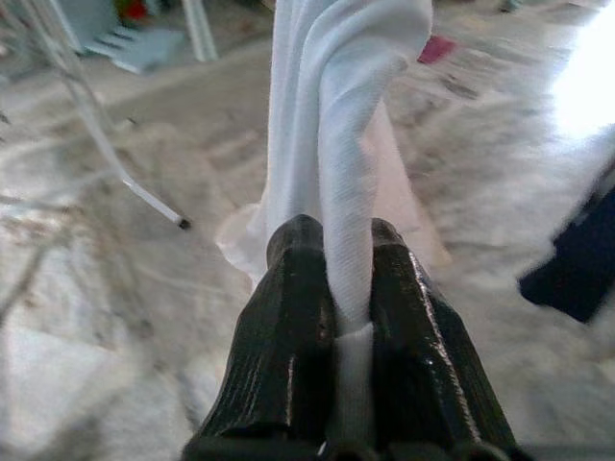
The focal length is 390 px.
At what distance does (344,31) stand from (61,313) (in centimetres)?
105.6

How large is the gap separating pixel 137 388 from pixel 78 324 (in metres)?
0.226

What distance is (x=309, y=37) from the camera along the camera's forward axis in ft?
0.264

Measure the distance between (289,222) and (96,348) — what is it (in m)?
0.947

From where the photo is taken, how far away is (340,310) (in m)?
0.063

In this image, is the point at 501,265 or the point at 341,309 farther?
the point at 501,265

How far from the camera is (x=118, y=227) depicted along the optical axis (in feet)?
3.542

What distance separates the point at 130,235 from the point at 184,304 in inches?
11.30

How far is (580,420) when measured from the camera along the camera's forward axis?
780 mm

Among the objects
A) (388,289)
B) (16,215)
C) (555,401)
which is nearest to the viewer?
(388,289)

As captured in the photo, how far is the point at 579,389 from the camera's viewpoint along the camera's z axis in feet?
2.632

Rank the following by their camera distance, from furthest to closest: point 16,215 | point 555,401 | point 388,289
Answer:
point 16,215 > point 555,401 > point 388,289

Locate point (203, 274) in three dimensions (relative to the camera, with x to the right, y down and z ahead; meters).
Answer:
(-0.253, 0.119, 0.961)

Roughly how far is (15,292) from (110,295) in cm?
24.6

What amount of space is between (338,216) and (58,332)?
103.7 cm

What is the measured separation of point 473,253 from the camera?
96.1 cm

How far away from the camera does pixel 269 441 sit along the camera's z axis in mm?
62

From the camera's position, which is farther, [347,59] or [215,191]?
[215,191]

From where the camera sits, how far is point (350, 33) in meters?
0.074

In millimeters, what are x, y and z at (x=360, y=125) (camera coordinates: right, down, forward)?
(9, -17, 67)

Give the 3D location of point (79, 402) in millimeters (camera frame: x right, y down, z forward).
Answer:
(-468, 366, 808)

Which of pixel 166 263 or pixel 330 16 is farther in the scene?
pixel 166 263

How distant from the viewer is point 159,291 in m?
0.938
